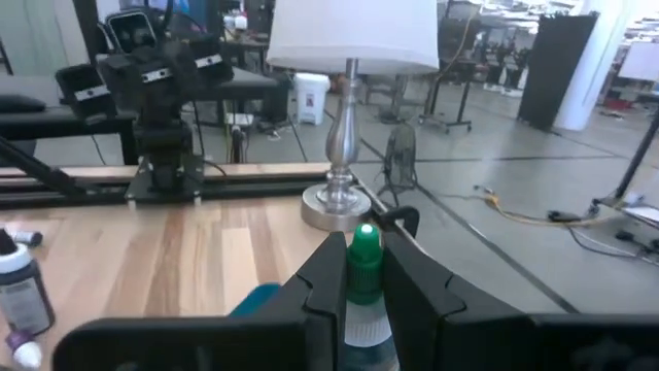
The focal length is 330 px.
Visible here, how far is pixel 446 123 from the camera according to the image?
187.19 inches

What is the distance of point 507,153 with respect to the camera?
405.6cm

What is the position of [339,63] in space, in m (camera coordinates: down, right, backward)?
(-0.191, 0.014, -0.517)

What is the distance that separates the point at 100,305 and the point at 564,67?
226.88 inches

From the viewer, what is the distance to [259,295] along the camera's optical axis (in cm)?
33.6

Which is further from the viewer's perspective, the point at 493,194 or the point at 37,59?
the point at 37,59

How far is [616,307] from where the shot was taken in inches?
68.64

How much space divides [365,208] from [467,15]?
5417 millimetres

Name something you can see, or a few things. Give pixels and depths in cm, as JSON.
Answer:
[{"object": "green-capped bottle", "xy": [362, 270], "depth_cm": 9.5}]

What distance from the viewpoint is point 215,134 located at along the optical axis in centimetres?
341.4

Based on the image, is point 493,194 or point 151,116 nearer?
point 151,116

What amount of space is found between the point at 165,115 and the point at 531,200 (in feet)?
10.11

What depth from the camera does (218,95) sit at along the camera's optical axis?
98.5 cm

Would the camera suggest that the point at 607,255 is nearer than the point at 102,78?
No

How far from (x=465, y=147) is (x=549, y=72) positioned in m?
1.97

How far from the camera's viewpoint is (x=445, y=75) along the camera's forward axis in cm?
526.8

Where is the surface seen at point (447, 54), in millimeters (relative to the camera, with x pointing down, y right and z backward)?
(-2047, 1808, -5135)

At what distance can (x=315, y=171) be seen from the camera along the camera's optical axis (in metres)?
0.77
